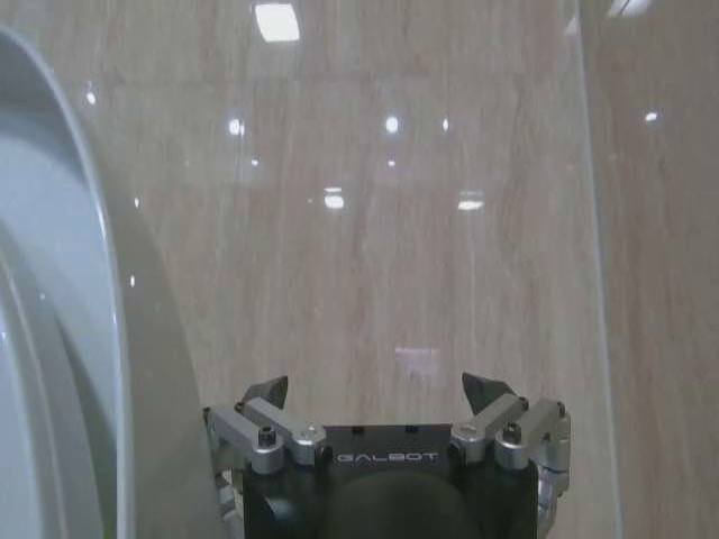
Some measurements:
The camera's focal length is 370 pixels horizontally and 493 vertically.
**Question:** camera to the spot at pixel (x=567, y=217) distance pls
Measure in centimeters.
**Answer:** 51.8 cm

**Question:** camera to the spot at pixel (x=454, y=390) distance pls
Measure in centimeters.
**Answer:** 49.5 cm

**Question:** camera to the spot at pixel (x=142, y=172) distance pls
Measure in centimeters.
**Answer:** 59.1 cm

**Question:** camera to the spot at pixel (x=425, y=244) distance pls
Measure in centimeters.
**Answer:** 53.4 cm

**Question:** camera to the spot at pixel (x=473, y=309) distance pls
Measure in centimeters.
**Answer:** 51.2 cm

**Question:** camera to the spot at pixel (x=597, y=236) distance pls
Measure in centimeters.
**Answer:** 50.7 cm

